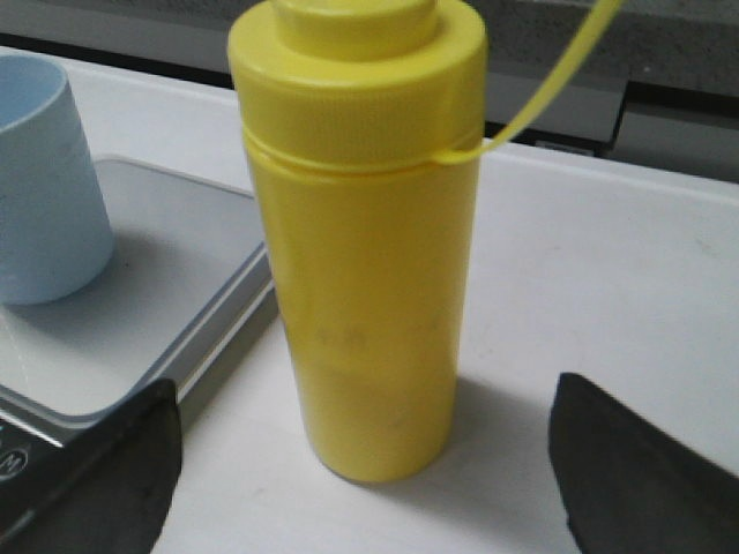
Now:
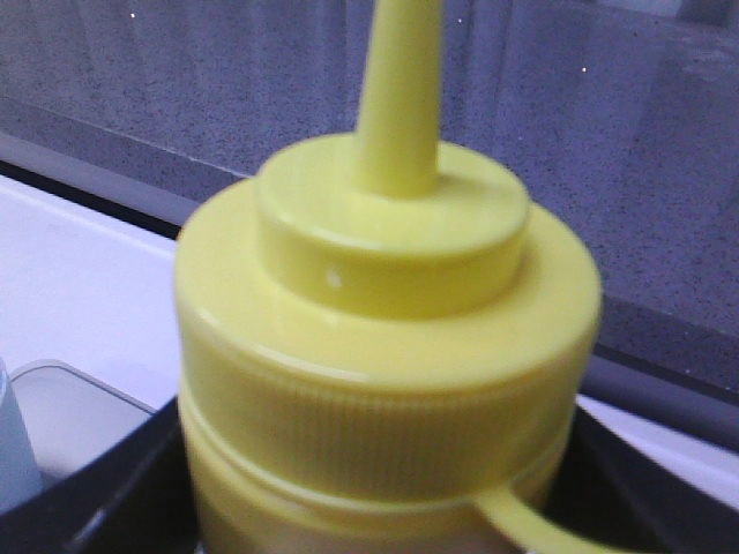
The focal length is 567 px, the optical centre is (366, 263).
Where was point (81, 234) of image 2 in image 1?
[118, 90]
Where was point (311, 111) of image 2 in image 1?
out of view
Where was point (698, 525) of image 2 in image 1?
on the gripper
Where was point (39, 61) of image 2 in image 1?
out of view
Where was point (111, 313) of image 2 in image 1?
[158, 145]
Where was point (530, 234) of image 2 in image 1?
moved
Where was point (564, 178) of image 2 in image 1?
out of view
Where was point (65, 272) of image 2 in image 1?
[107, 119]
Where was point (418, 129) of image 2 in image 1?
out of view
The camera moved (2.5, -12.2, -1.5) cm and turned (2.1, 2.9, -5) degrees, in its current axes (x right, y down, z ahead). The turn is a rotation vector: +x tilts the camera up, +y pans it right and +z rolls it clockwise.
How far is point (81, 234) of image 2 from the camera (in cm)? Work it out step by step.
Same point in image 1: (118, 90)
Lens distortion: small
Corrected for the turn = (118, 90) rotated by (-2.1, -2.9, 5) degrees = (102, 86)
Shift in y = 86 - 234 = -148 px
Pixels from centre = 86 - 263 = -177 px
Depth = (focal length * move down - pixels from centre * move ahead) / shift = (567 * (-12.2) - (-177) * (-1.5)) / (-148) = (-6917.4 - 265.5) / (-148) = -7182.9 / (-148) = 48.5 cm
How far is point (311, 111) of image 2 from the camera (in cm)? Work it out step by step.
Same point in image 1: out of view, so can't triangulate
Depth ≈ 49.0 cm
